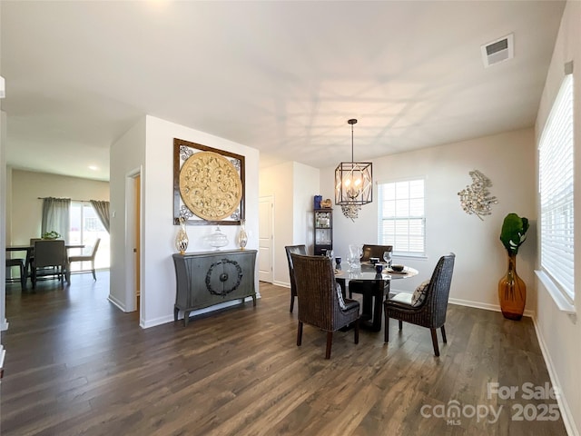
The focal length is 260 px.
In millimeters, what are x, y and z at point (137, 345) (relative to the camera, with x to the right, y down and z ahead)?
(-1635, 1363, 2762)

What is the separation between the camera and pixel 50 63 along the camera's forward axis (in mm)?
2236

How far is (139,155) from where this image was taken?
3498 mm

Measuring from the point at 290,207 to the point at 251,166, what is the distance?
4.33ft

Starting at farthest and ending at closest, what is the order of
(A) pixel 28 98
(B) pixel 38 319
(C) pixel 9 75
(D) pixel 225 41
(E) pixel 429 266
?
(E) pixel 429 266
(B) pixel 38 319
(A) pixel 28 98
(C) pixel 9 75
(D) pixel 225 41

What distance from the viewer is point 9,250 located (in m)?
4.92

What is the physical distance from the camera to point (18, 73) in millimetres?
2371

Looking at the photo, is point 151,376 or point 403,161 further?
point 403,161

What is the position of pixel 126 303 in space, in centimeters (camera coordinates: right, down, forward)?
(-244, 128, 385)

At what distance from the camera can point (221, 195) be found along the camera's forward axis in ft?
13.3

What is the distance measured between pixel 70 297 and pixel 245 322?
140 inches

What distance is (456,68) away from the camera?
2275 millimetres

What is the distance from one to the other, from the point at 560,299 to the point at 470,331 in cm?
153

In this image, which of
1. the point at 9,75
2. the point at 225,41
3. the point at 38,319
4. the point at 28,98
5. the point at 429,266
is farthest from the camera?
the point at 429,266

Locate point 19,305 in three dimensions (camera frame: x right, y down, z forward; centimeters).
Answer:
(-426, 138, 406)

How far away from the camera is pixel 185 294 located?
3.35 metres

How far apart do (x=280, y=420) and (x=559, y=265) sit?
2.47 meters

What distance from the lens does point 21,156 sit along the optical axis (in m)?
5.14

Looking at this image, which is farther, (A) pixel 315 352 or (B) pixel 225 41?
(A) pixel 315 352

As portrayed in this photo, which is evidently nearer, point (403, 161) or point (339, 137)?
point (339, 137)

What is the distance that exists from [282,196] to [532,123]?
13.6ft

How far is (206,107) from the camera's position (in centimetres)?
306

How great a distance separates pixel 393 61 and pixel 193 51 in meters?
1.64
